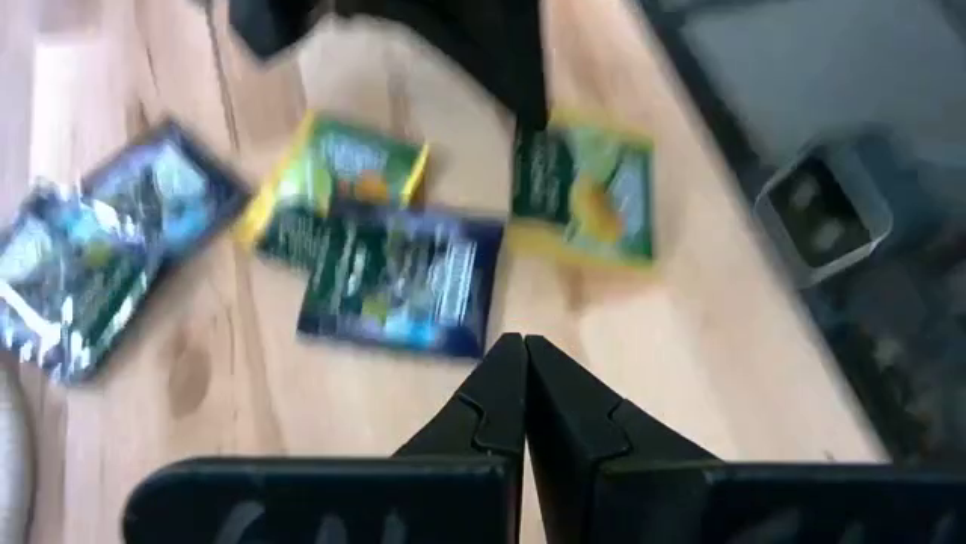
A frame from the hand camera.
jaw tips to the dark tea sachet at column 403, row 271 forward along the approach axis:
3.6in
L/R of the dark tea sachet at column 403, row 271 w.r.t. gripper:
left
